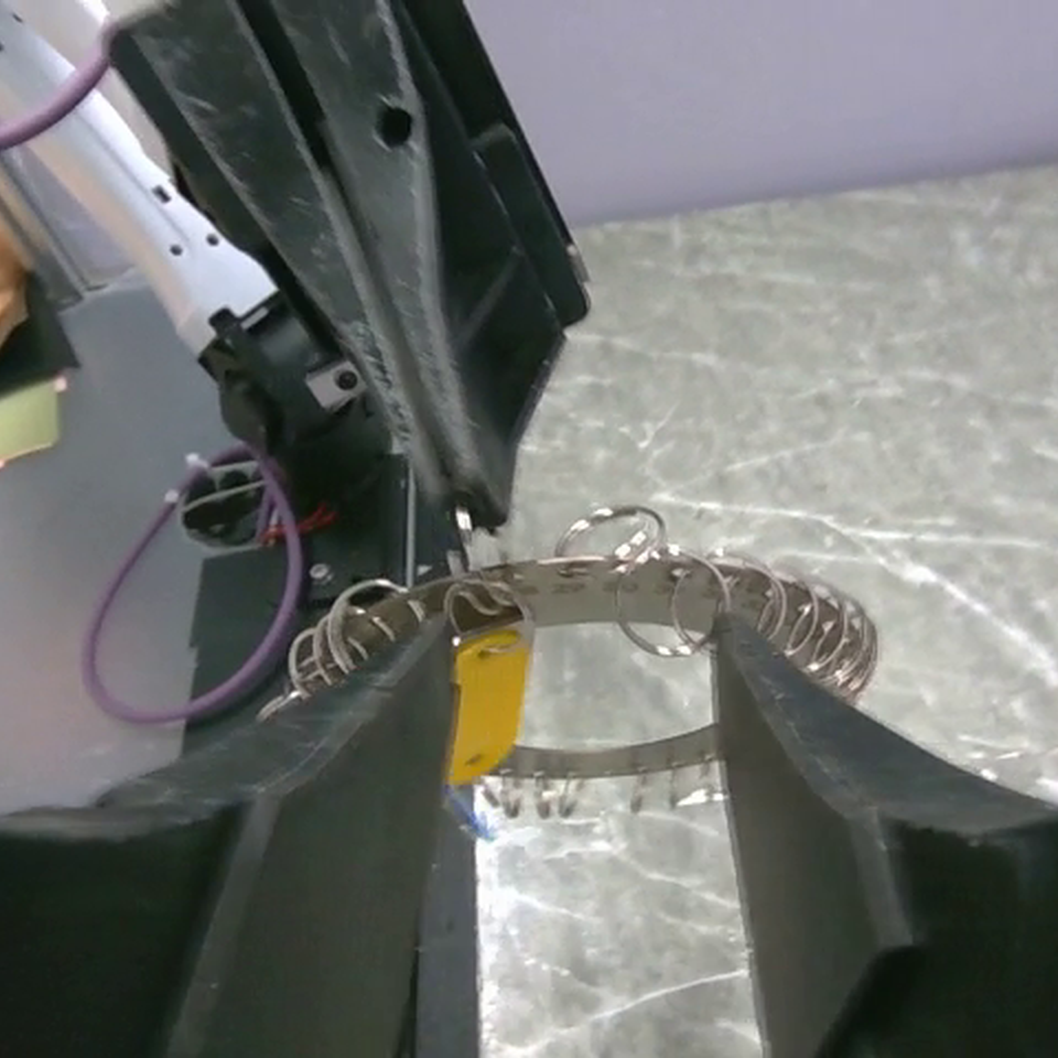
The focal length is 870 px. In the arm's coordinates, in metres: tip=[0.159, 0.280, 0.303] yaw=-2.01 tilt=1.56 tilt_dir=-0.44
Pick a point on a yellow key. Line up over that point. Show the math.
Yellow key: pixel (490, 662)
Going straight down, the gripper lands at: (656, 993)
Error right in the image ≈ -0.023 m
Error up in the image ≈ 0.012 m
Image right, in the arm's axes = (cos(yaw), sin(yaw)) = (cos(-2.01), sin(-2.01)) = (-0.425, -0.905)
Image up, in the arm's axes = (-sin(yaw), cos(yaw)) = (0.905, -0.425)
Move = error right × image right + error up × image up = -0.023 × (-0.425, -0.905) + 0.012 × (0.905, -0.425) = (0.021, 0.016) m
Goal = tip + move = (0.159, 0.280) + (0.021, 0.016) = (0.180, 0.296) m
Distance to move = √(0.021² + 0.016²) = 0.026 m
Already lined up (within 0.02 m)? 0.026 ≥ 0.02, so no
